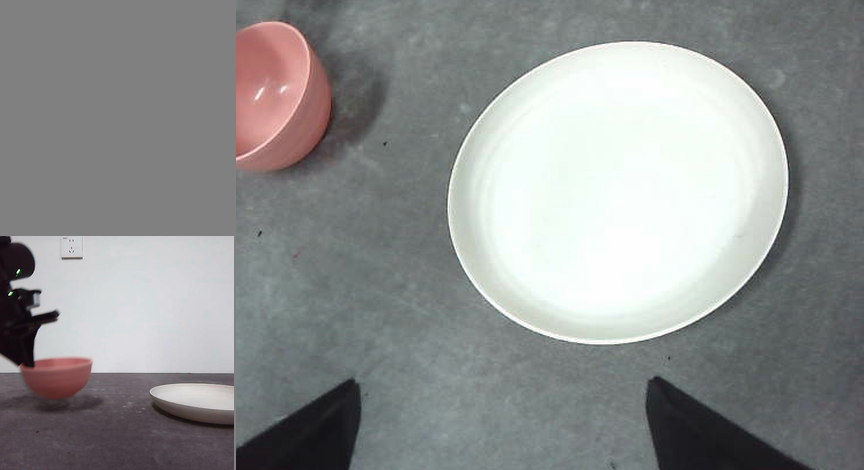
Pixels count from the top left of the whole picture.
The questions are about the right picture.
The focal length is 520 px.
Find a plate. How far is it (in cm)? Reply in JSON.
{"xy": [620, 192], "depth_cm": 33.8}
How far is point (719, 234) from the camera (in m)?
0.306
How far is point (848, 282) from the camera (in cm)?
28.3
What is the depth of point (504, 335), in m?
0.330
